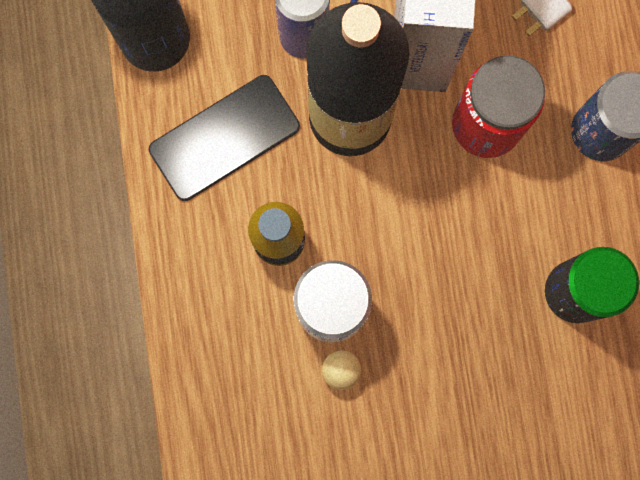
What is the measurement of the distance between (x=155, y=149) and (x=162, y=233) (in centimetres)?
8.8

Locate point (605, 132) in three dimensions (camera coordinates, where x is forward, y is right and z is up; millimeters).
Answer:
(1089, 275, 103)

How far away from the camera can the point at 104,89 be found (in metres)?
1.86

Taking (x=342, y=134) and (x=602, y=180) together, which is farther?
(x=602, y=180)

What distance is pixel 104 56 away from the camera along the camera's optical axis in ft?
6.12

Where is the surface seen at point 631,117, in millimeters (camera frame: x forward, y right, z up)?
(1072, 295, 116)

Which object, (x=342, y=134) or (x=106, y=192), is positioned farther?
(x=106, y=192)

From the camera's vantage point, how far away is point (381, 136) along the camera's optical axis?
45.34 inches

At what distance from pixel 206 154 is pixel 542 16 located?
382 mm

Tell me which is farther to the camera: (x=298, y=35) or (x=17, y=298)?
(x=17, y=298)

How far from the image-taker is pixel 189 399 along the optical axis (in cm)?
116.0

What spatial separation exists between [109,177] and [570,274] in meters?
0.98

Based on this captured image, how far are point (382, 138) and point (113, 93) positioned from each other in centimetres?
80.9

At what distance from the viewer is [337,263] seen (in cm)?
106.8

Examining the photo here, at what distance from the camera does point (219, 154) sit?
118.3 cm

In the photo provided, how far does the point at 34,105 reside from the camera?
73.08 inches

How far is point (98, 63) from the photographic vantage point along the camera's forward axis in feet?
6.12
